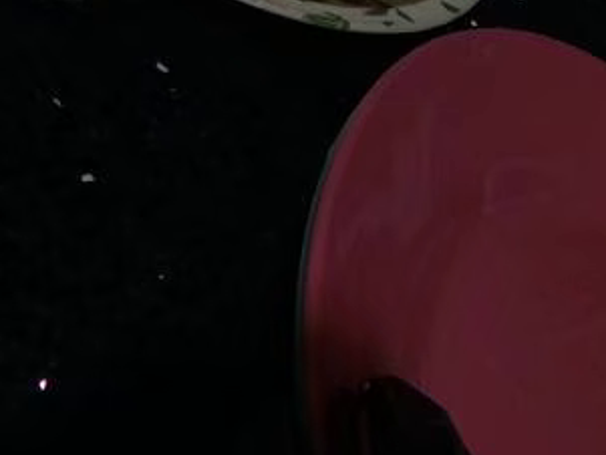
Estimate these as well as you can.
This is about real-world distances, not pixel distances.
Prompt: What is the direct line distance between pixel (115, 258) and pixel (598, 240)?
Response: 11.2 cm

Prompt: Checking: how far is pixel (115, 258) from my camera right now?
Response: 16.6 cm

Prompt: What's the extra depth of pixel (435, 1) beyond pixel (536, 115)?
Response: 6.4 cm

